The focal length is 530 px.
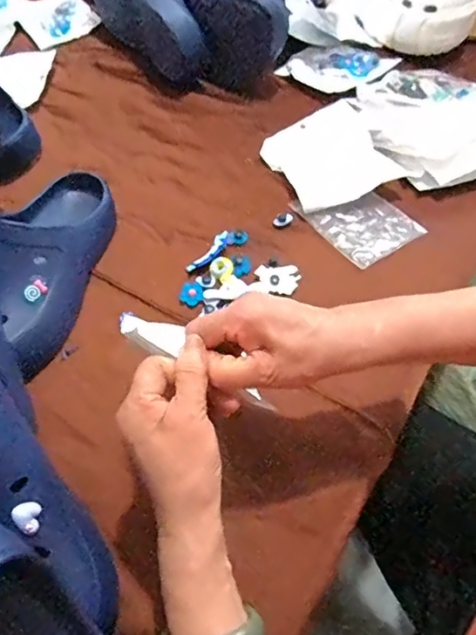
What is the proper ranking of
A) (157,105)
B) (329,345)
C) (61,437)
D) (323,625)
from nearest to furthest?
1. (329,345)
2. (61,437)
3. (323,625)
4. (157,105)

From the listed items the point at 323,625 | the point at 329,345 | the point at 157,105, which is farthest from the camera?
the point at 157,105

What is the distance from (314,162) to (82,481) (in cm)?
42.7

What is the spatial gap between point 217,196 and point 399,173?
0.204m

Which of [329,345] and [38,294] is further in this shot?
[38,294]

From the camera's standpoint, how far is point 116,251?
56.6 centimetres

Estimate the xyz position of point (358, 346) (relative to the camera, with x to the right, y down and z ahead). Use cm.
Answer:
(7.7, 1.9, 34.9)

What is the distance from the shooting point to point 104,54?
2.606 feet

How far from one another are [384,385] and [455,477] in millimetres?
183

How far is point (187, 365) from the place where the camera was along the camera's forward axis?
34.3 cm

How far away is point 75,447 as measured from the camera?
0.450 metres

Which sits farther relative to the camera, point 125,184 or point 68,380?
point 125,184

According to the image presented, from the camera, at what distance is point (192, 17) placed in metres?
0.698

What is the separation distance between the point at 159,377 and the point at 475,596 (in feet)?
1.356

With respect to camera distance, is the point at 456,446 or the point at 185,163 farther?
the point at 185,163

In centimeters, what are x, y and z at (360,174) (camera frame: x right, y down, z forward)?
(13.5, -16.0, 60.7)

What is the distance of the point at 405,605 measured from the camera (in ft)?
1.771

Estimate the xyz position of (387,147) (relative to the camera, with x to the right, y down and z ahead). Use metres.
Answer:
(0.167, -0.191, 0.615)

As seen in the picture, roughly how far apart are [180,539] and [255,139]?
0.500 m

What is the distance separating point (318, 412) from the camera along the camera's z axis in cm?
45.3

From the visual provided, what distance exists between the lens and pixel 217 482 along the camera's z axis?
325 millimetres

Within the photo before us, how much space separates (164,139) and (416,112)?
0.994ft

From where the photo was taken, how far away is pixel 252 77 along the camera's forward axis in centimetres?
72.1
